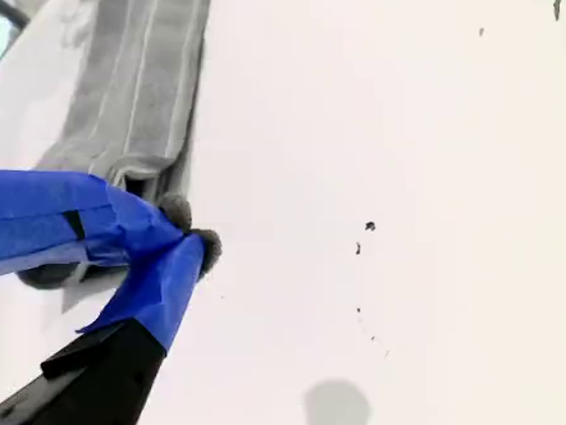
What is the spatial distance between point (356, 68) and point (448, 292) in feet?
0.33

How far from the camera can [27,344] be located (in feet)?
0.96

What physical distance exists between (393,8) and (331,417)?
0.511ft

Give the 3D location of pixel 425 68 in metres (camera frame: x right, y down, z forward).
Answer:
(0.051, -0.051, 0.208)

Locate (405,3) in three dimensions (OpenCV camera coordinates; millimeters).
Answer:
(48, -83, 229)

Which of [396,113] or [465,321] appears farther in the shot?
[396,113]

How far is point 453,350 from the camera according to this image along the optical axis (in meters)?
0.16

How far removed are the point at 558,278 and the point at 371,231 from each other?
0.06 m

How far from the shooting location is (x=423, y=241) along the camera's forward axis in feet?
0.59

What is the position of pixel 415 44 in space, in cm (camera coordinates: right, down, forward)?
(4.9, -6.2, 21.6)

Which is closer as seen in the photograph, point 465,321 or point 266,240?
point 465,321

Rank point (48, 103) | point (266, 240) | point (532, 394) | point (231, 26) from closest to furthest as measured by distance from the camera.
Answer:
point (532, 394) → point (266, 240) → point (231, 26) → point (48, 103)

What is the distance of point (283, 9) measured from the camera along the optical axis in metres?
0.28

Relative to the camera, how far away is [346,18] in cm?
24.8

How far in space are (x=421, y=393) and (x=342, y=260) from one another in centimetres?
4.9

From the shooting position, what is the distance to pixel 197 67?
0.31 m

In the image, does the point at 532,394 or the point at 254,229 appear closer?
the point at 532,394

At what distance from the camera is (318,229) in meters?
0.21

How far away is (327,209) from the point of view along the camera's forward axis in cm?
20.7

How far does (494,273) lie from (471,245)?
1.1 centimetres

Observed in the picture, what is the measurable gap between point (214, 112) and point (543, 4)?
14.6cm

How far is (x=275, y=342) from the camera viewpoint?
19.6 centimetres

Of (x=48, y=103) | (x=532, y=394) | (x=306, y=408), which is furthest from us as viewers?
(x=48, y=103)
